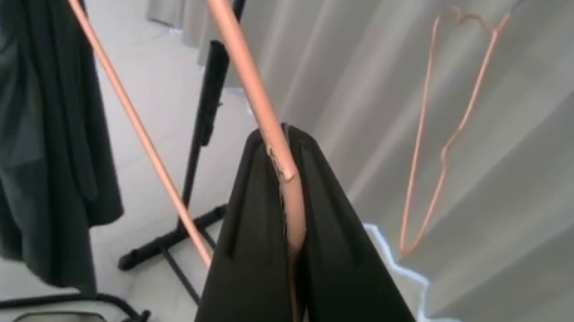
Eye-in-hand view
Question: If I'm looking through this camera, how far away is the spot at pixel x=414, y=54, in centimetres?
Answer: 112.6 cm

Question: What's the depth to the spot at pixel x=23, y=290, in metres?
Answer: 1.030 m

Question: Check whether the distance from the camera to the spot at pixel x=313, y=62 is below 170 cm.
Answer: Yes

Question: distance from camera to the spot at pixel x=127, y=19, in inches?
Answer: 71.9 in

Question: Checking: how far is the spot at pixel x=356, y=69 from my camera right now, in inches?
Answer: 51.2 in

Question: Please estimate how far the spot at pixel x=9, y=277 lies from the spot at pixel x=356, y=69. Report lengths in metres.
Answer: 1.188 m

